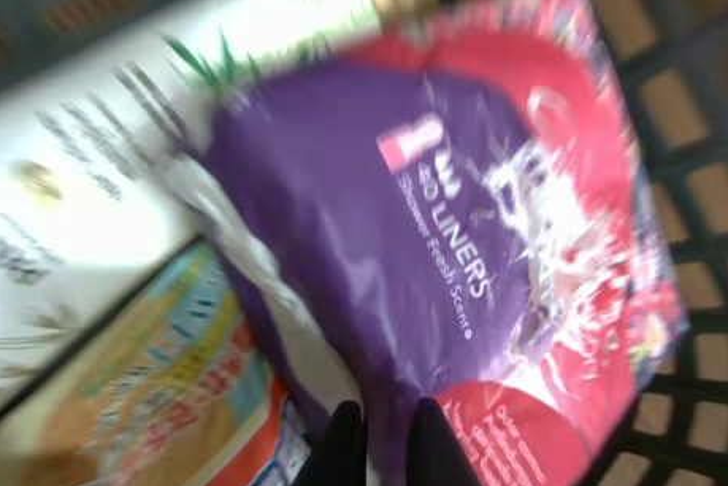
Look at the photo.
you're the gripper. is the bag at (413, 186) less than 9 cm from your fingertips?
Yes.
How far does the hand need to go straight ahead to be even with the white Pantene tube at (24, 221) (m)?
Approx. 0.041 m.
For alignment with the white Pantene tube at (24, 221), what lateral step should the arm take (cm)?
8.3 cm to the left.
